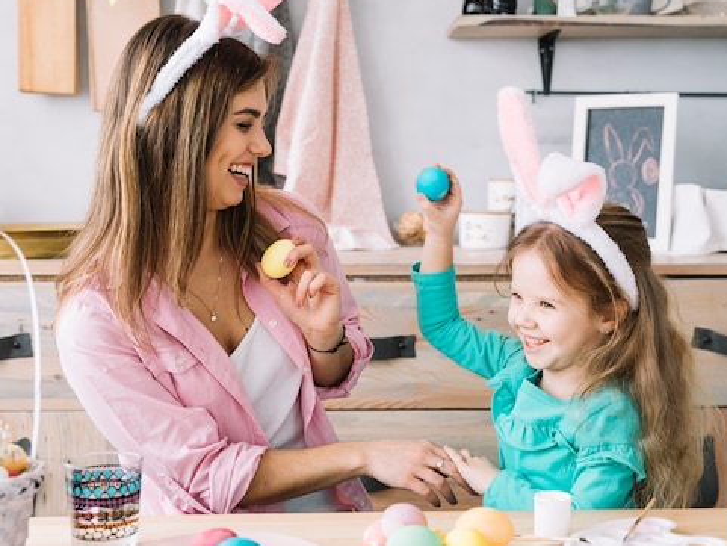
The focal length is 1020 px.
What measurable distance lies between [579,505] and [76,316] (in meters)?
0.74

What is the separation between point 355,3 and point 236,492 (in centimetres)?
163

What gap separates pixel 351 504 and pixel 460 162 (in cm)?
134

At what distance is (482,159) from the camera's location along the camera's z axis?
2740 millimetres

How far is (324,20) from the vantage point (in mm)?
2554

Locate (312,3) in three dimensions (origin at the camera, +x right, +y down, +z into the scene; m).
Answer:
(-0.13, -0.69, 2.60)

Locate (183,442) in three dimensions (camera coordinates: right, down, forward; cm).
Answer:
(-25, 24, 143)

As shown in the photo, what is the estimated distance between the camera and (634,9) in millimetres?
2524

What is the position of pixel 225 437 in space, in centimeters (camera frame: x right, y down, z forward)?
(-20, 24, 150)

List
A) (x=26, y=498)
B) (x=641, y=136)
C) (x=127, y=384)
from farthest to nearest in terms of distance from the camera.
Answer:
1. (x=641, y=136)
2. (x=127, y=384)
3. (x=26, y=498)

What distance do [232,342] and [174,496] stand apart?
270 mm

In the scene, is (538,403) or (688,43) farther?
(688,43)

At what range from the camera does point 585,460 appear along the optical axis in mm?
1401

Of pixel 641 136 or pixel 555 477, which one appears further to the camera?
pixel 641 136

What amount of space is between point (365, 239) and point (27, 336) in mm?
837

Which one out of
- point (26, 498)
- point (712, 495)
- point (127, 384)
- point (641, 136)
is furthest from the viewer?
point (641, 136)

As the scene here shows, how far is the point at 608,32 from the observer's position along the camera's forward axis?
8.61 ft

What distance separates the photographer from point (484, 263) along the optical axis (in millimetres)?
2226

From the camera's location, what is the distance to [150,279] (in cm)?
150

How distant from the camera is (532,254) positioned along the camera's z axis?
60.5 inches

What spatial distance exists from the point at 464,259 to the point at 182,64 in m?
1.02

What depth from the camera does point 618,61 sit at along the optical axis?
272 cm

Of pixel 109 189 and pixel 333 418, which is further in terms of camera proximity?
pixel 333 418
